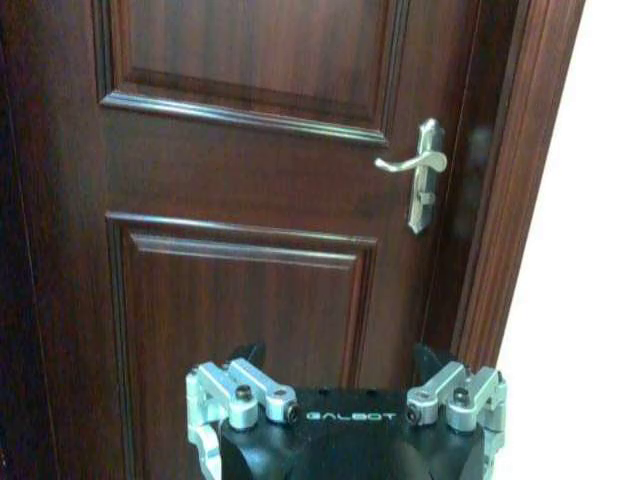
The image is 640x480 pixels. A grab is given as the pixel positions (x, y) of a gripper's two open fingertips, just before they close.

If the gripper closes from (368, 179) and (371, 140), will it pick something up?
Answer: No

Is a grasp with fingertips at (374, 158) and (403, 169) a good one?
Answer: No

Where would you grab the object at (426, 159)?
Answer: [[403, 174], [404, 146]]

